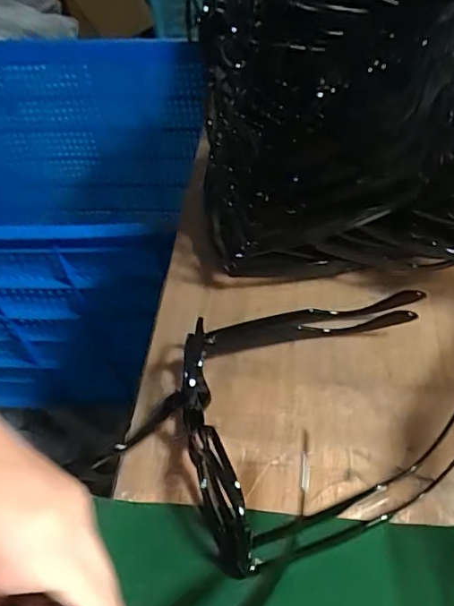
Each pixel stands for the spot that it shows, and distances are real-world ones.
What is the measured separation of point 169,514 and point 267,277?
186mm

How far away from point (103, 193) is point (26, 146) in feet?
0.489

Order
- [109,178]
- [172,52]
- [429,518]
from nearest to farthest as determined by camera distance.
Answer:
[429,518] < [172,52] < [109,178]

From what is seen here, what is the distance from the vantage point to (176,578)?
0.265 meters

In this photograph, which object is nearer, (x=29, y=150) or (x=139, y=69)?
(x=139, y=69)

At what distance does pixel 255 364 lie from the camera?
0.358m

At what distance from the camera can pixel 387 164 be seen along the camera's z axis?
1.086ft

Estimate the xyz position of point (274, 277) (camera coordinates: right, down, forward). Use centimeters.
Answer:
(3.6, -1.9, 39.9)

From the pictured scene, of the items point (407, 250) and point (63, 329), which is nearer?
point (407, 250)

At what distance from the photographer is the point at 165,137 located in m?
0.932

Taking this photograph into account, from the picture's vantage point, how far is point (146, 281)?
62.4 centimetres

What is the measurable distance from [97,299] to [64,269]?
5.5cm

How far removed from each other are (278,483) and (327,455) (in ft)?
0.113

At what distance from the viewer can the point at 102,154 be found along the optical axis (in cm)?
97.3

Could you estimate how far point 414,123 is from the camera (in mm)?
325

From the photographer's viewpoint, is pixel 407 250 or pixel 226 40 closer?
pixel 407 250

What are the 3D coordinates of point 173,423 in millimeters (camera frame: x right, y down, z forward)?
(-33, 76, 328)

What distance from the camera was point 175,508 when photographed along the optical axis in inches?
11.44

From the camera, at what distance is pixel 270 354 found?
1.187ft

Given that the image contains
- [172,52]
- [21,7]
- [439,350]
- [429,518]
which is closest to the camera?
[429,518]

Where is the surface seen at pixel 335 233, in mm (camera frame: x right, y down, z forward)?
(73, -46, 354)

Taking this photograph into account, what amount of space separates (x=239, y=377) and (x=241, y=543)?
110 millimetres

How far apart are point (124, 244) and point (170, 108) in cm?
40.6
